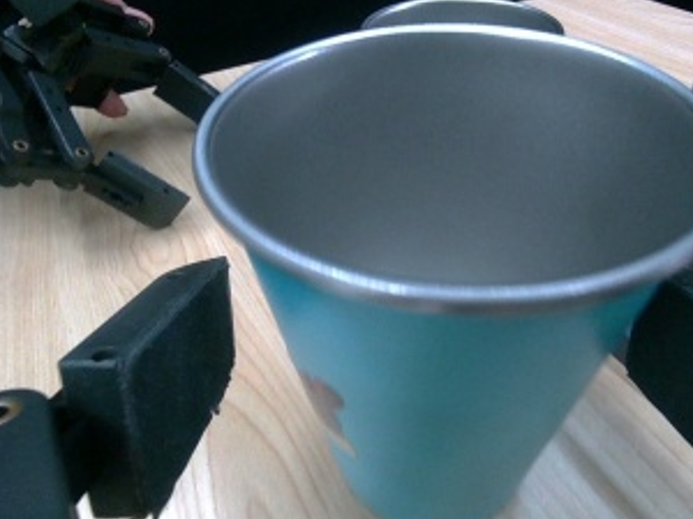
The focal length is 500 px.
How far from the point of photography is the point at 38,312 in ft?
0.705

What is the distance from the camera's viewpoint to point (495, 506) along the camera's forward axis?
12.9 cm

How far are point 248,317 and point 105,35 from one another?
0.581 ft

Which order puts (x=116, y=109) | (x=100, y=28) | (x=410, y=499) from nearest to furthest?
(x=410, y=499)
(x=100, y=28)
(x=116, y=109)

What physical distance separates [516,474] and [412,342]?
7.3 centimetres

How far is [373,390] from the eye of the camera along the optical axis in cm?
8.3

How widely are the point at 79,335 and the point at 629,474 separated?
0.202 metres

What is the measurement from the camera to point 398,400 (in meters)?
0.082

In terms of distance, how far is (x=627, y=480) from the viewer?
14.3 centimetres

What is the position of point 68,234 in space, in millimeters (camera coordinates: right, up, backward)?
(-135, 12, -253)

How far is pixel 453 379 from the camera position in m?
0.074

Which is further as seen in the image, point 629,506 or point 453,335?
point 629,506

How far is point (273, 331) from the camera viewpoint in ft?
0.649

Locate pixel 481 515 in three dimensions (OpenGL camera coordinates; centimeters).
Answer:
(3.6, -6.9, -13.1)

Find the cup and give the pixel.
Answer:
(458,289)

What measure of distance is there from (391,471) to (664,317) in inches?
2.50

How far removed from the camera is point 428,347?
6.2 cm

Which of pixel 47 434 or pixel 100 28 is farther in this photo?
pixel 100 28
